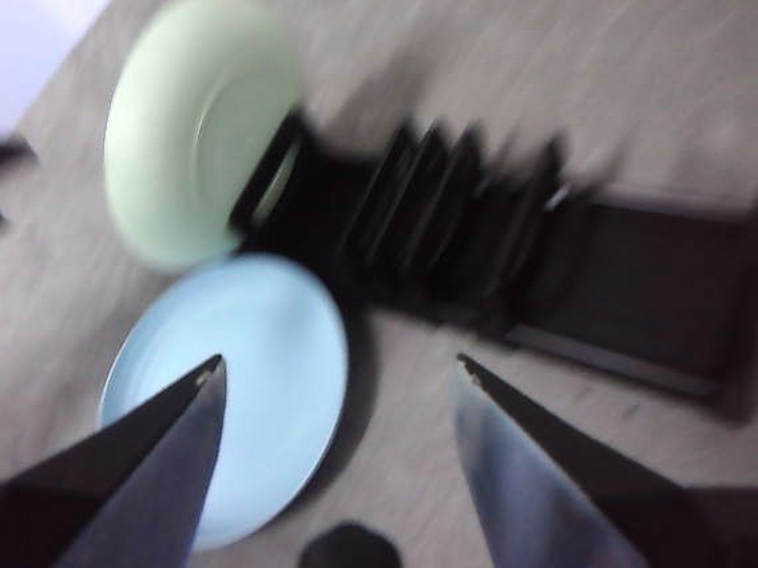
Query: From the camera's view, does the gripper sit left or right of the blue plate at (257,309)? Answer in JSON.
Result: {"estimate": "right"}
Query: Hey, can you tell whether the green plate at (206,88) is left or right of the gripper in this picture? Answer in JSON.
Result: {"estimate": "left"}
Query: For the green plate at (206,88) to reach the blue plate at (257,309), which vertical direction in the image does it need to move? Answer in JSON.
Result: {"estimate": "down"}
